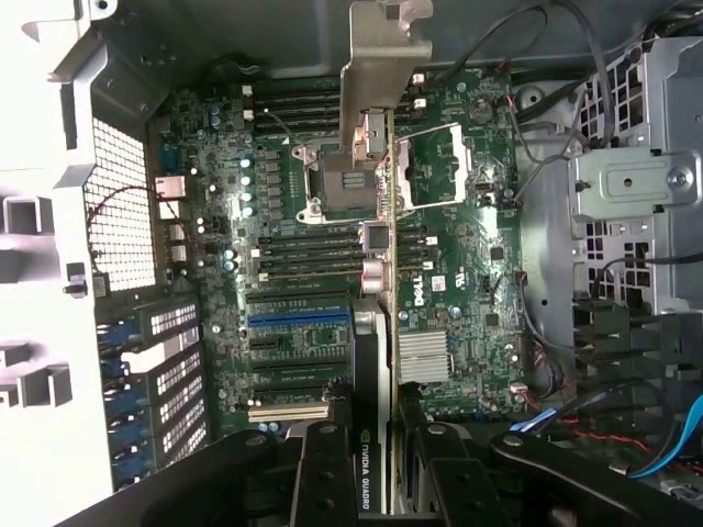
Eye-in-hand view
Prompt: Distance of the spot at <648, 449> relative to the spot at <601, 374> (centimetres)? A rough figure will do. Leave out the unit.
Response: 7

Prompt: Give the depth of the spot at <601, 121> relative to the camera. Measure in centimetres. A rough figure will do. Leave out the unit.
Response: 36

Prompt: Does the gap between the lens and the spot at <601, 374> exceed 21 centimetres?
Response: Yep.

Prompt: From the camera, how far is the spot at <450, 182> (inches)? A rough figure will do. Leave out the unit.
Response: 15

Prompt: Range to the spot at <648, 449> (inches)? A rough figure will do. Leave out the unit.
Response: 12

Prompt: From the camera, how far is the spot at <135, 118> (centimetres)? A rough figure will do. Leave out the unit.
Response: 31

